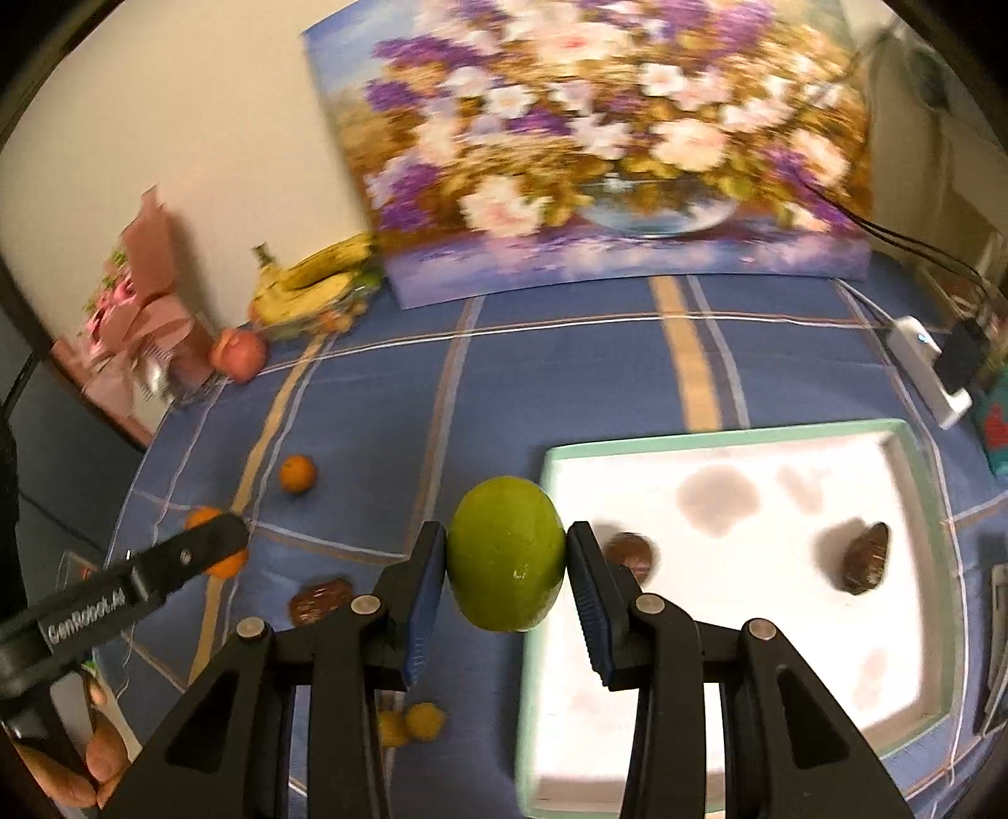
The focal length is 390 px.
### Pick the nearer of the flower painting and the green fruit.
The green fruit

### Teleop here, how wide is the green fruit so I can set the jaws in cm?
Approx. 3.4cm

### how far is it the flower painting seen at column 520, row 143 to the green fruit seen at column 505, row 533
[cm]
Approx. 35.9cm

